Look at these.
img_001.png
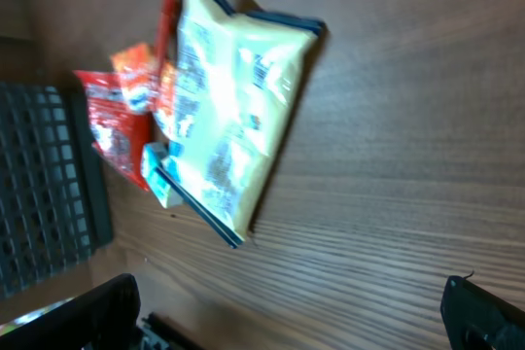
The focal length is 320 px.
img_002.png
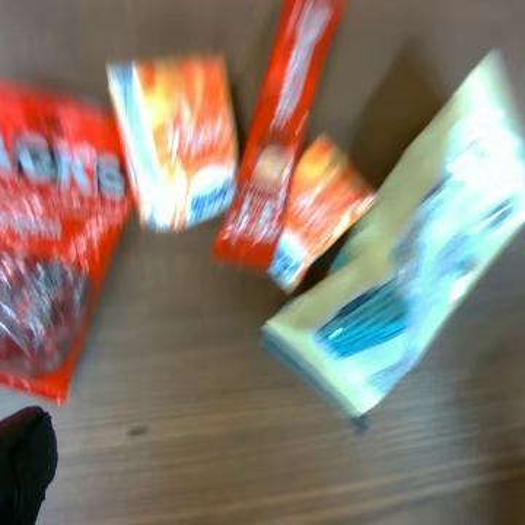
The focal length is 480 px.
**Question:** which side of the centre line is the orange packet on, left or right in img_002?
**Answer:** left

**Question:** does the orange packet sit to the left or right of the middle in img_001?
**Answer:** left

